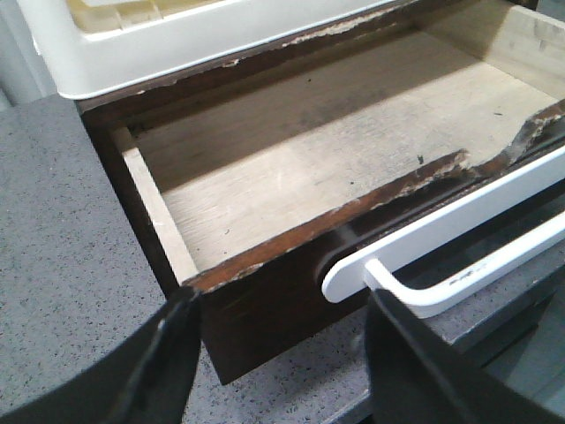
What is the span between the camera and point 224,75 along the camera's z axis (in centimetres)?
24.4

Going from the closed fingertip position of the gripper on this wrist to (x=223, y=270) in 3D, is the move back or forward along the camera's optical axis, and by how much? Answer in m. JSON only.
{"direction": "forward", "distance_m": 0.044}

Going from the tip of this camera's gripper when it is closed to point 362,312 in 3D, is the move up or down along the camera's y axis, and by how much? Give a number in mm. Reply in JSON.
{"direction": "down", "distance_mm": 63}

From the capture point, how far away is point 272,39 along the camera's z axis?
0.837 ft

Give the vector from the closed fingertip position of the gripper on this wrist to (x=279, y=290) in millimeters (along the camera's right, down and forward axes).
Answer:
(-1, 6, 63)

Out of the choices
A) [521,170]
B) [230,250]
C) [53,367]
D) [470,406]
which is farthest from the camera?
[53,367]

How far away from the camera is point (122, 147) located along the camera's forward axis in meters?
0.236

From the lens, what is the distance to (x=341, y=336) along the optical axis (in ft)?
1.118

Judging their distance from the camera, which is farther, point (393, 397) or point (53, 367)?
point (53, 367)

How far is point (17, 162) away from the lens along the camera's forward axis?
54.8 centimetres

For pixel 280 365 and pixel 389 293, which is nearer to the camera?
pixel 389 293

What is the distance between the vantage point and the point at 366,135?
12.99 inches

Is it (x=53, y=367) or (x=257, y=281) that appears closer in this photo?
(x=257, y=281)

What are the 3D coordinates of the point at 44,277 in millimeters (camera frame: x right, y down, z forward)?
(-223, 78, 410)

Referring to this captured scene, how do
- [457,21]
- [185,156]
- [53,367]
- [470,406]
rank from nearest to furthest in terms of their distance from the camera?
[470,406] < [185,156] < [53,367] < [457,21]

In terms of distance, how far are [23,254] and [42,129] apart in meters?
0.233

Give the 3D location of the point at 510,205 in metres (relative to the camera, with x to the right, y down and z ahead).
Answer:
(0.121, 0.006, 0.232)

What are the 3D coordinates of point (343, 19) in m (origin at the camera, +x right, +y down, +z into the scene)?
(0.039, -0.111, 0.279)

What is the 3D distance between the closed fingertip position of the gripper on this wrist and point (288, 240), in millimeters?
55

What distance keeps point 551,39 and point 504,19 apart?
4.3 cm

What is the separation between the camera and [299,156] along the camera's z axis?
31.9cm

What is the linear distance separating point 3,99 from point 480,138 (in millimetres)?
656

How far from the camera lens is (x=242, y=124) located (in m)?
0.349

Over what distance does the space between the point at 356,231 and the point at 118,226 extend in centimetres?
33.4

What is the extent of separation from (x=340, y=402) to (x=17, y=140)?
52.9 centimetres

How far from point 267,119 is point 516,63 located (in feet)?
0.689

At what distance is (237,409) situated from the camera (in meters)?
0.308
